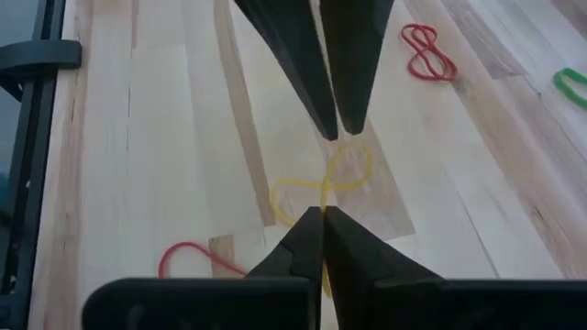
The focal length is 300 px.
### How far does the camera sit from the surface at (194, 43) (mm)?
Close to 257 mm.

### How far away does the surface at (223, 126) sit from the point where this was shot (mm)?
It's 223 mm away.

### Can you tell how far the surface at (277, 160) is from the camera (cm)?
Roughly 21.4 cm.

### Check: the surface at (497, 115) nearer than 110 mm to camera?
no

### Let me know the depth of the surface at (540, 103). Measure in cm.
It's 26.3 cm away.

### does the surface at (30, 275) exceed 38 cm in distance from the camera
no

